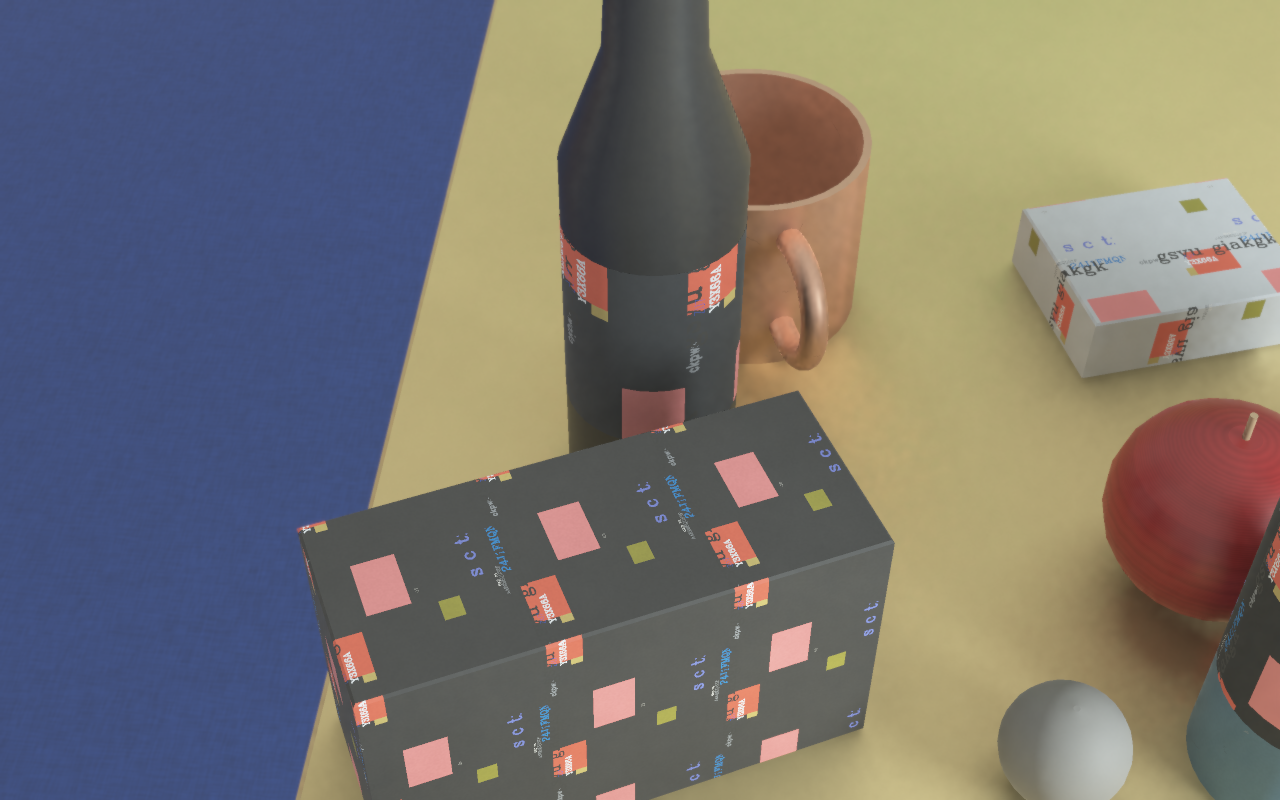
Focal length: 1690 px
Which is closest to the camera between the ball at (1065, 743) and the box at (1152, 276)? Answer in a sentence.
That would be the ball.
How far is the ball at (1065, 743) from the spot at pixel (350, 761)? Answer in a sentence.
I'd say 219 millimeters.
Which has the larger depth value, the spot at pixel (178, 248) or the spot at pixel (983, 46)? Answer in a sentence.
It would be the spot at pixel (178, 248).
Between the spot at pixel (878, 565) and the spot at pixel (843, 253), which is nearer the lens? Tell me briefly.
The spot at pixel (878, 565), I think.
